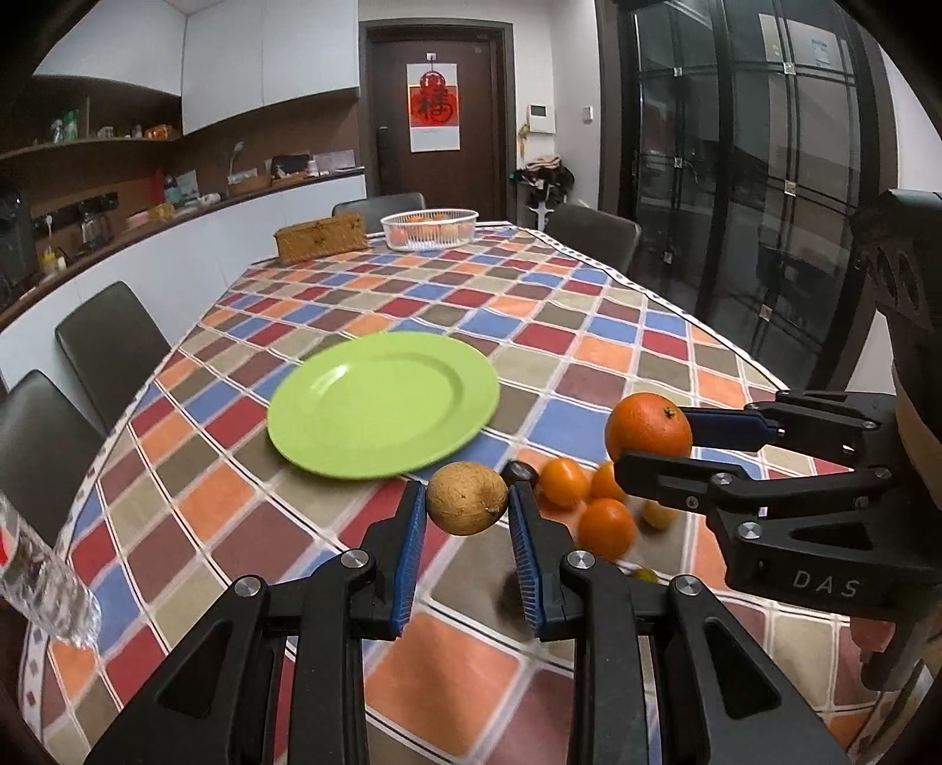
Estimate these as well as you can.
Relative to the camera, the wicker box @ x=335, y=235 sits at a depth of 34 inches.
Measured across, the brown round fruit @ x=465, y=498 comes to 1 inch.
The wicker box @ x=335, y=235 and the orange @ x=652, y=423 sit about 38 inches from each other.
